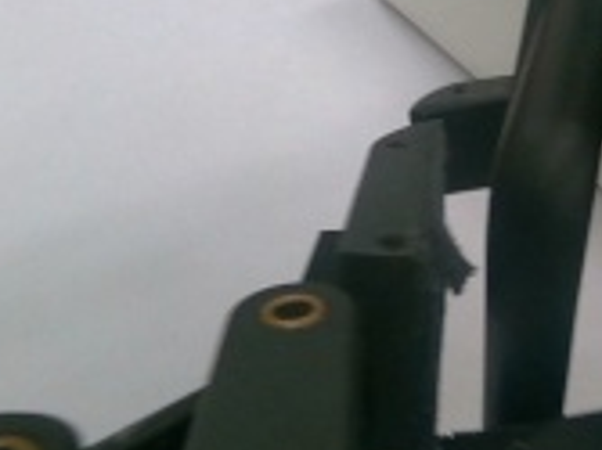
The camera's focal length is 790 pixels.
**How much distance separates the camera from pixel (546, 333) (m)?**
0.106 metres

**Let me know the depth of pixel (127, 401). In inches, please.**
10.3 inches

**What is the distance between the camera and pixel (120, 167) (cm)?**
32.1 centimetres

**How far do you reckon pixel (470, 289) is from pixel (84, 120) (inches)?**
6.6 inches

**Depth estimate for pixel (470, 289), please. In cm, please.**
30.7 centimetres

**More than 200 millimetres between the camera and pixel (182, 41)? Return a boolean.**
true

